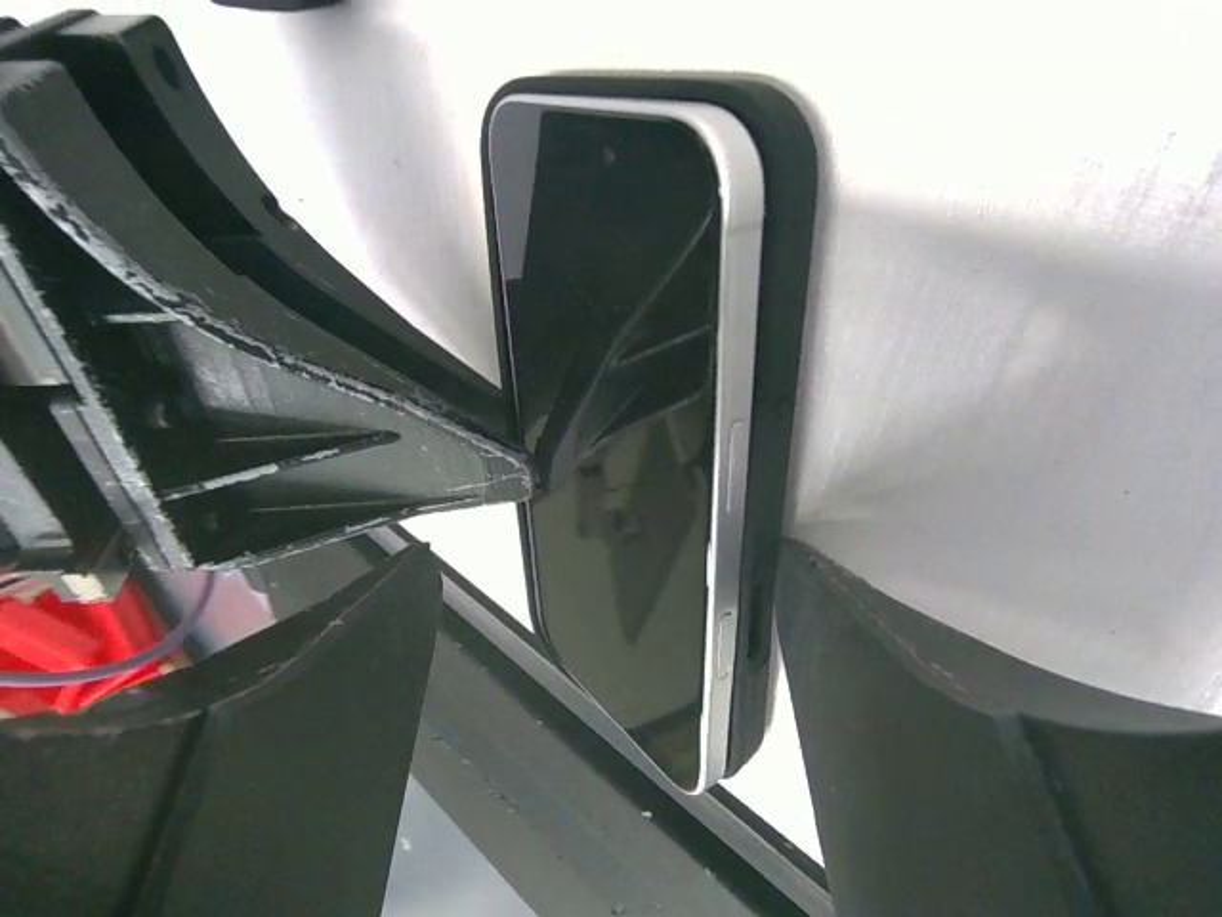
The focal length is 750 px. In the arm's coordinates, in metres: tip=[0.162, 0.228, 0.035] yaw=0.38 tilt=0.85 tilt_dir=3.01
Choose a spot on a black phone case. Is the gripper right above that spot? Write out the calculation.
Black phone case: at (770, 115)
Where the gripper would land: (642, 535)
Error right in the image ≈ 0.017 m
Error up in the image ≈ 0.080 m
Image right, in the arm's axes = (cos(yaw), sin(yaw)) = (cos(0.38), sin(0.38)) = (0.929, 0.371)
Image up, in the arm's axes = (-sin(yaw), cos(yaw)) = (-0.371, 0.929)
Move = error right · image right + error up · image up = 0.017 · (0.929, 0.371) + 0.080 · (-0.371, 0.929) = (-0.014, 0.081) m
Target = tip + move = (0.162, 0.228) + (-0.014, 0.081) = (0.148, 0.309) m
Length of the move = √((-0.014)² + 0.081²) = 0.082 m
Lined up (within 0.02 m)? 0.082 ≥ 0.02, so no
